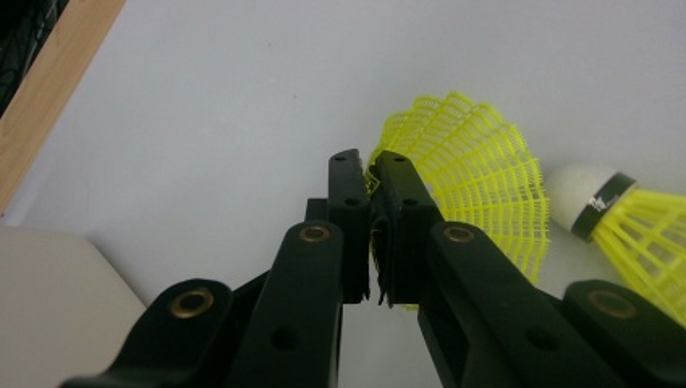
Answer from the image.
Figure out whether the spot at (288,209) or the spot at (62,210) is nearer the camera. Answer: the spot at (288,209)
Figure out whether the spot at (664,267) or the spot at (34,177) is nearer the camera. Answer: the spot at (664,267)
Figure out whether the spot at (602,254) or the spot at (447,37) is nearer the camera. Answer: the spot at (602,254)
